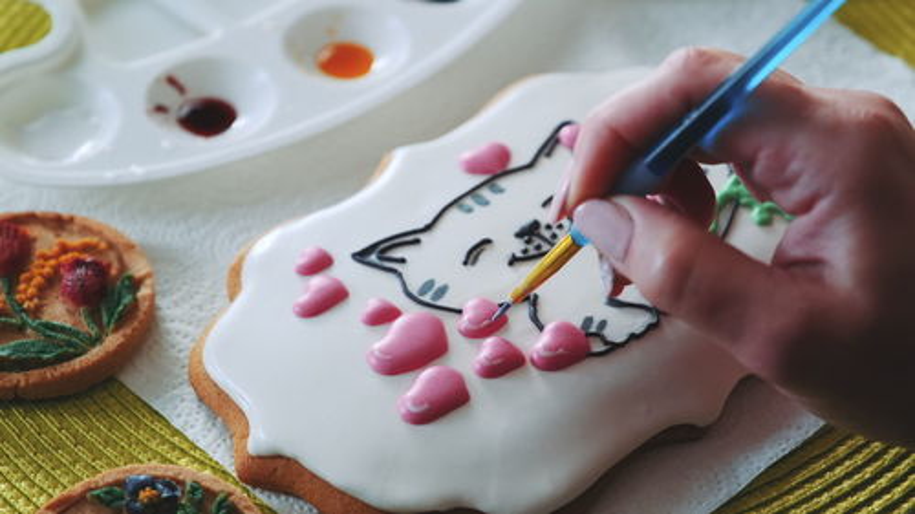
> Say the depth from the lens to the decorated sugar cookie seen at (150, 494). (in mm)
474 mm
